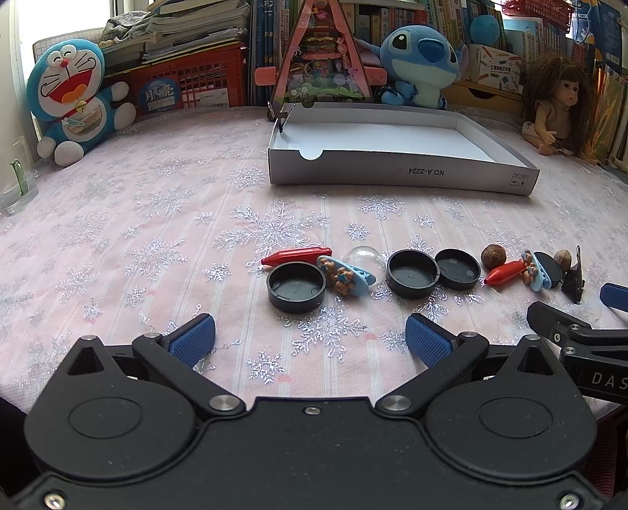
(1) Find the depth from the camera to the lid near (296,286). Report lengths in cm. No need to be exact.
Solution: Close to 17 centimetres.
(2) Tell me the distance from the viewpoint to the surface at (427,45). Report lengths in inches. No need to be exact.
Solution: 14 inches.
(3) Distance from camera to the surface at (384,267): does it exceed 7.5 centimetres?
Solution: Yes
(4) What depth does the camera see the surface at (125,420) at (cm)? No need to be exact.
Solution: Its depth is about 5 centimetres.
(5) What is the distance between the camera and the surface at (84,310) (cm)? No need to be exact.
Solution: 15 centimetres, roughly.
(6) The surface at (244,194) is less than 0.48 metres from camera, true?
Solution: Yes
